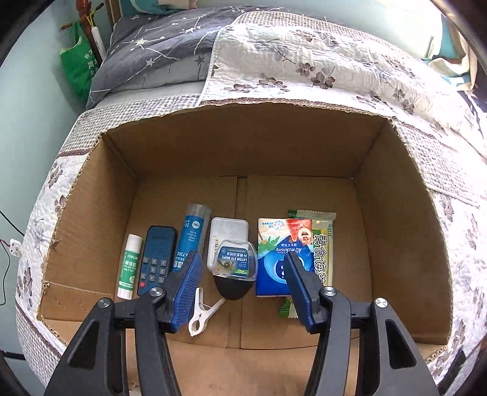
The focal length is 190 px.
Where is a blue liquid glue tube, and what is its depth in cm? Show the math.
Pixel: (190, 236)
Edges: (179, 236), (204, 242)
Size in pixels = √((204 − 179)² + (242 − 236)²) = 26 px
True size ≈ 2.6 cm
Depth = focal length × true size / size in pixels = 190 × 2.6 / 26 = 19.0 cm
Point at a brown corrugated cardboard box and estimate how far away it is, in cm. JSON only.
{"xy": [91, 195], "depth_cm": 15.7}
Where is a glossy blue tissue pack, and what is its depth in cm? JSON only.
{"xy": [275, 247], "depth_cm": 15.8}
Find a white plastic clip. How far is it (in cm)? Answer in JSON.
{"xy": [202, 313], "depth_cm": 16.0}
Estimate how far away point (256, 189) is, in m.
0.229
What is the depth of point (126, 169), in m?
0.218
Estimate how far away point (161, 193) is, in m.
0.239
